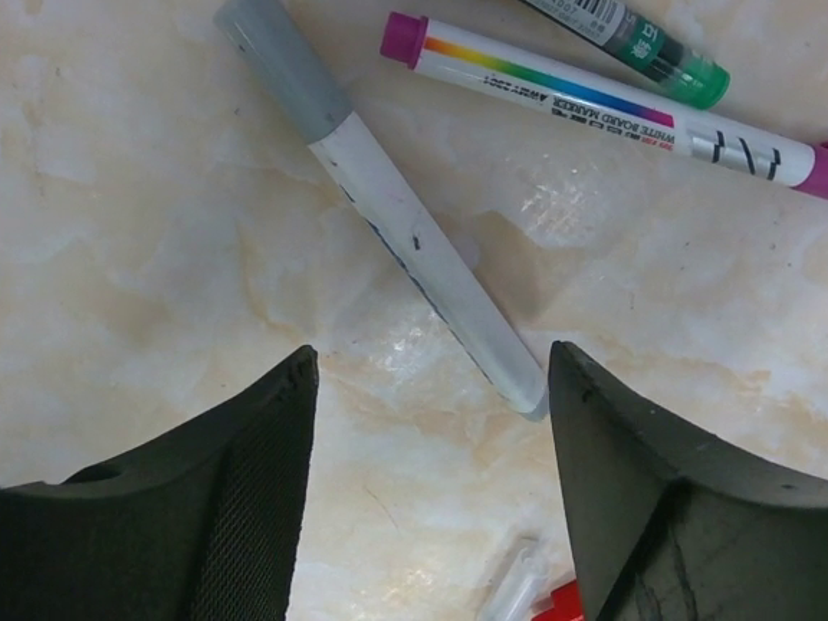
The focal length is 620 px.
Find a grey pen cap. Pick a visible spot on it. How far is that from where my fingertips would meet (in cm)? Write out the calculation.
Where the fingertips would meet: pixel (437, 357), depth: about 14.9 cm
Grey pen cap: pixel (255, 23), depth: about 12.2 cm
Forward = object depth - fingertip depth = 12.2 - 14.9 = -2.7 cm
Right of the fingertips: about -3.6 cm
Down from the fingertips: about -6.9 cm
Straight-line distance = sqrt(forward^2 + right^2 + down^2) = sqrt((-2.7)^2 + (-3.6)^2 + (-6.9)^2) = 8.2 cm
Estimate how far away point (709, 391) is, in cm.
17.9
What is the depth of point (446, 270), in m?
0.14
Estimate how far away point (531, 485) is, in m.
0.19
